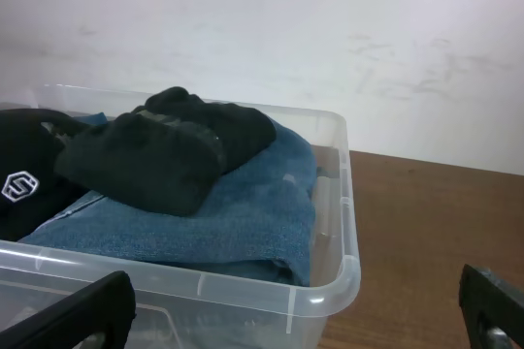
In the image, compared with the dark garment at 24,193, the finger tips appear lower.
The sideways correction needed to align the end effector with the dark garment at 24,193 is 8 inches left.
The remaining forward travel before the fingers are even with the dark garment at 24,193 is 5 inches.
